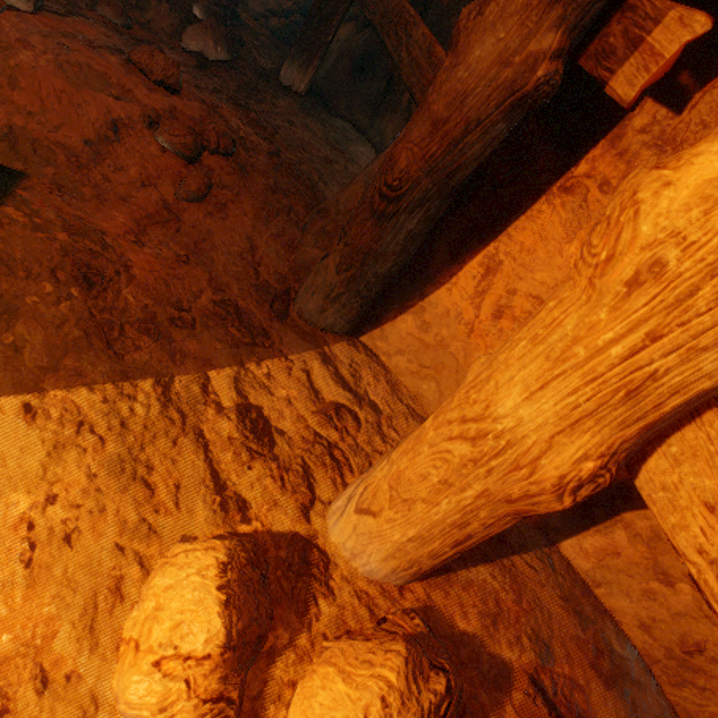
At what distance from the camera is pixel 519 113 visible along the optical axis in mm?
1668

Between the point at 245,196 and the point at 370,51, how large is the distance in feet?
7.34

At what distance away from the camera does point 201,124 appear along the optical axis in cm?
269

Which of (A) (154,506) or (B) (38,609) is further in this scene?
(A) (154,506)

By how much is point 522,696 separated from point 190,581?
1009 mm

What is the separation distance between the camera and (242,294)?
2208 mm

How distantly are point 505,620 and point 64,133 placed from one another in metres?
2.50

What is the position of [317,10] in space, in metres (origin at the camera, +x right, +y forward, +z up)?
(-0.31, 3.60, 2.55)

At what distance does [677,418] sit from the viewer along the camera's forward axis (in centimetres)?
105

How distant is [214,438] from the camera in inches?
65.5

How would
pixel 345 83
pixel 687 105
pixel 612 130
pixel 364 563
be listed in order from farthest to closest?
pixel 345 83, pixel 612 130, pixel 687 105, pixel 364 563

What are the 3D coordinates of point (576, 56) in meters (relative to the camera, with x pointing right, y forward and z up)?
(0.69, 1.60, 0.97)

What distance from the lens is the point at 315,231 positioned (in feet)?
8.41

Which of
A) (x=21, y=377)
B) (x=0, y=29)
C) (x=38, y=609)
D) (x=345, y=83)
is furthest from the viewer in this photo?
(x=345, y=83)

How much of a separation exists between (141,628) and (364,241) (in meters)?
1.46

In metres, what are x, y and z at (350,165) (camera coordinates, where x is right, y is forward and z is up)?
(-0.07, 3.65, 1.42)

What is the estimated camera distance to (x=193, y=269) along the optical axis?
2124 mm

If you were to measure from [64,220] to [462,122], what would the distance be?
4.71ft

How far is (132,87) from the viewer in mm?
2460

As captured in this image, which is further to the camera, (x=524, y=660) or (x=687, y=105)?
(x=687, y=105)

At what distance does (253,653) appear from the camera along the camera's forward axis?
4.04 feet

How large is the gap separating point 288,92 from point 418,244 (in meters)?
2.53

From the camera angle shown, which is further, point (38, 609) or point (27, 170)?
point (27, 170)
